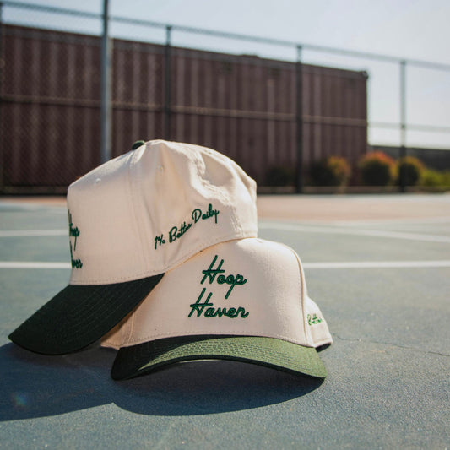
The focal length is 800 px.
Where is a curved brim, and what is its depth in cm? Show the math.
Location: (217, 350)
Edge pixels: (116, 357), (317, 354)
Apparent span = √((317 − 116)² + (357 − 354)²) = 201 px
Actual span ≈ 16.8 cm
Distance from the camera = focal length × actual span / apparent span = 800 × 16.8 / 201 = 66.9 cm
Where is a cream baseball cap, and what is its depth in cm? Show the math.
Location: (138, 235)
Edge pixels: (23, 346), (224, 155)
Apparent span = √((224 − 23)² + (346 − 155)²) = 277 px
Actual span ≈ 25.1 cm
Distance from the camera = focal length × actual span / apparent span = 800 × 25.1 / 277 = 72.5 cm
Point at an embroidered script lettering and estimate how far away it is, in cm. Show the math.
Location: (186, 226)
Edge pixels: (154, 245), (218, 209)
Apparent span = √((218 − 154)² + (245 − 209)²) = 73 px
Actual span ≈ 6.5 cm
Distance from the camera = focal length × actual span / apparent span = 800 × 6.5 / 73 = 71.2 cm
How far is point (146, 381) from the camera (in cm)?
68.8
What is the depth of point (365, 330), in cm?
86.1
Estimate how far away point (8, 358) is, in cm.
75.0
